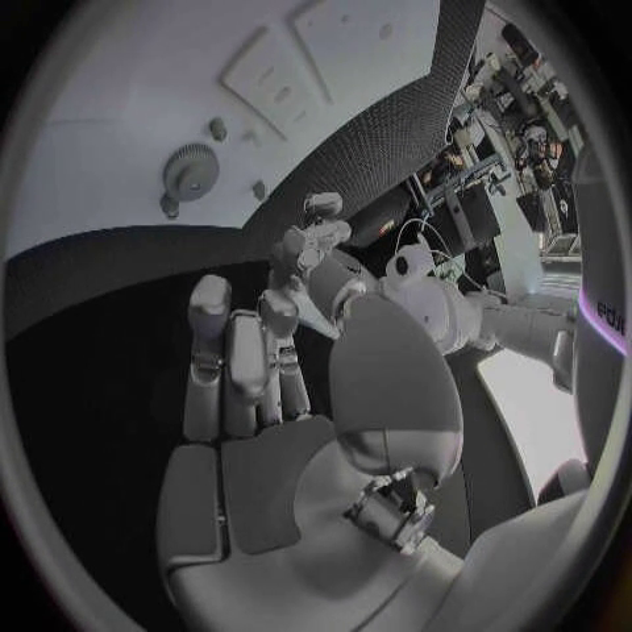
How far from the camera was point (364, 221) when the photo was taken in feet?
4.261

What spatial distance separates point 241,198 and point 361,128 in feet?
0.699

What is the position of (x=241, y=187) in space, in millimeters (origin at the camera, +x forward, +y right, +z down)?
(220, -100, -149)

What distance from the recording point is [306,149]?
0.218 m

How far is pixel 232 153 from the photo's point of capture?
0.158m

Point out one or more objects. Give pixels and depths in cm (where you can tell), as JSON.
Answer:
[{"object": "white task board", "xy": [120, 146]}, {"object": "small gear", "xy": [194, 173], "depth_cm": 13.2}]

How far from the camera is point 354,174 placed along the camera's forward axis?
0.355 meters

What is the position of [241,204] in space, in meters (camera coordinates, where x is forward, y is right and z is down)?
(0.256, -0.112, -0.146)

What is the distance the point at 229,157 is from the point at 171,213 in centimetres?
8.4

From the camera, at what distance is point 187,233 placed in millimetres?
230

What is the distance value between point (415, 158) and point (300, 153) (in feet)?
1.286

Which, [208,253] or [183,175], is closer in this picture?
[183,175]

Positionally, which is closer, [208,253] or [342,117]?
[342,117]

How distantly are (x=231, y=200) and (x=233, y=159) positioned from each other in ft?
0.232

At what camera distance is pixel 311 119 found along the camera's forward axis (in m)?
0.166

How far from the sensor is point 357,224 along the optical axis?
4.309ft

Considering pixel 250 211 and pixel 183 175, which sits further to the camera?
pixel 250 211

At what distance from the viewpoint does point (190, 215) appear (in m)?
0.199
